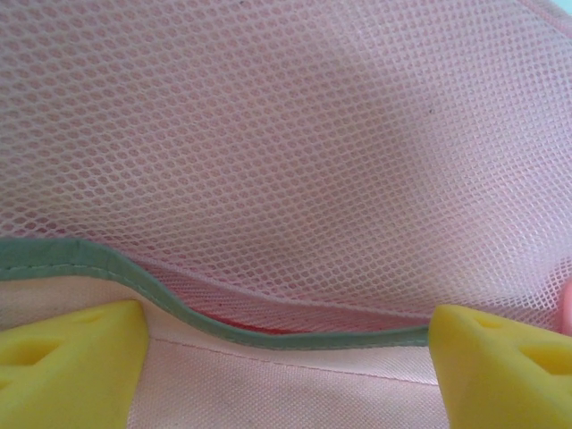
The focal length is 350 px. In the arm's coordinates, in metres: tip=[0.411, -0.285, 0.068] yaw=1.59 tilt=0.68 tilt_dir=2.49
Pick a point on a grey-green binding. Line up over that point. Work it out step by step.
Grey-green binding: pixel (179, 308)
Spot straight below the gripper: (284, 320)
Error right in the picture: about -0.028 m
Error up in the picture: about 0.006 m
Picture right, in the arm's axes = (cos(yaw), sin(yaw)) = (cos(1.59), sin(1.59)) = (-0.019, 1.000)
Picture up, in the arm's axes = (-sin(yaw), cos(yaw)) = (-1.000, -0.019)
Move = error right * picture right + error up * picture up = -0.028 * (-0.019, 1.000) + 0.006 * (-1.000, -0.019) = (-0.005, -0.028) m
Goal = tip + move = (0.411, -0.285) + (-0.005, -0.028) = (0.406, -0.313) m
Distance to move = sqrt((-0.005)^2 + (-0.028)^2) = 0.028 m
Lined up before moving (within 0.02 m)? 0.028 >= 0.02, so no
